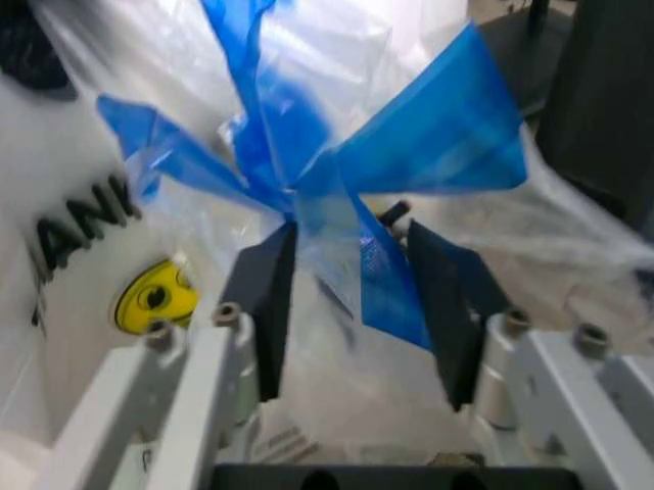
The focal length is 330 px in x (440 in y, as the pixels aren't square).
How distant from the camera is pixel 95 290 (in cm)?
26.4

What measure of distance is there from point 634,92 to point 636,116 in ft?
0.10

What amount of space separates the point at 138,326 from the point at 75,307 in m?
0.05

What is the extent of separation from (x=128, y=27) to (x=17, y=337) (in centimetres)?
15.2

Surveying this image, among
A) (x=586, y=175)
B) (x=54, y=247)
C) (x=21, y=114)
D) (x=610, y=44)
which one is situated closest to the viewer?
(x=21, y=114)

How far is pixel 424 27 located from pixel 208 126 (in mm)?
317

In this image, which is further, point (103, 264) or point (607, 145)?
point (607, 145)

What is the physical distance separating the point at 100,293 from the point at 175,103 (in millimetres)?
134

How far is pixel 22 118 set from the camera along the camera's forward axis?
0.20 meters

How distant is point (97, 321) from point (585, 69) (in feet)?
2.31

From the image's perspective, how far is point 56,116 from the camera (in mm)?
208

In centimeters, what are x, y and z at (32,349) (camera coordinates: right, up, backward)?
(-17.5, -4.6, -19.5)

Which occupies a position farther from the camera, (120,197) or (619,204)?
(619,204)

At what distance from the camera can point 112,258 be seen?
0.863 feet

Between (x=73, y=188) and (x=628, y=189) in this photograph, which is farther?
(x=628, y=189)

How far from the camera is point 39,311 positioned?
0.670 ft

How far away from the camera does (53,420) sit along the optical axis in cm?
21.7

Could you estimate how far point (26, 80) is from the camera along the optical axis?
188mm

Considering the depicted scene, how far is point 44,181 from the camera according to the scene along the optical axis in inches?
8.54

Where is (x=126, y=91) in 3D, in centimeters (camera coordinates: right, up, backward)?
(-13.5, 7.9, -22.1)

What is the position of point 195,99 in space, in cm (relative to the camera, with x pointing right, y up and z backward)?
(-9.5, 8.1, -24.0)

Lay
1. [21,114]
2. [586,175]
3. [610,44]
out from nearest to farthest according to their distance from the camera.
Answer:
[21,114] → [610,44] → [586,175]

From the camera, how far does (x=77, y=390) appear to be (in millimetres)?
271
